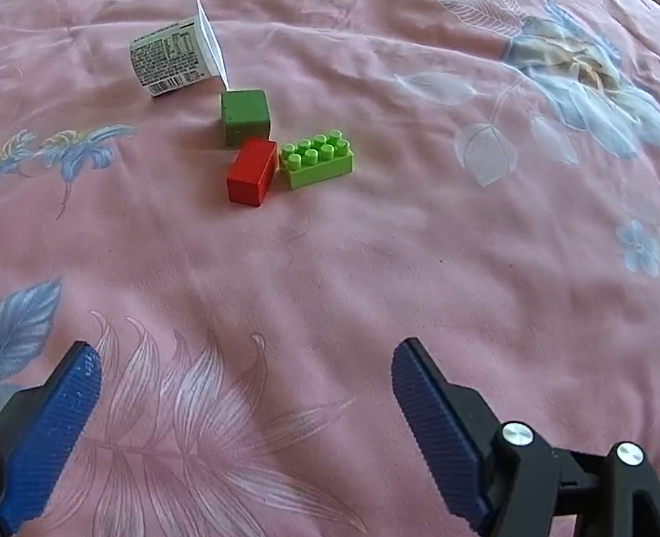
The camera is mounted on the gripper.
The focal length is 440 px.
Camera distance of the small yogurt cup at pixel (174, 60) (cm)? Reply in plain English. 26.7 centimeters from the camera.
In this image, which is closer: the spot at (251, 122) or the pink floral bedspread at pixel (317, 302)? Reply in plain English. The pink floral bedspread at pixel (317, 302) is closer to the camera.
If I'm looking through this camera, how far away is the red brick at pixel (253, 181) (cm)? Reply in plain English. Depth: 24.5 centimeters.
The spot at (11, 419) and the dark green cube at pixel (245, 117): which is further from the camera? Reply in plain English. The dark green cube at pixel (245, 117).
Between the dark green cube at pixel (245, 117) and the red brick at pixel (253, 181), what's the distance (cm)? Reply in plain English. Just about 4.8 centimeters.
depth from camera for the studded lime brick at pixel (317, 163)
Answer in cm. Reply in plain English. Around 26.0 centimeters.
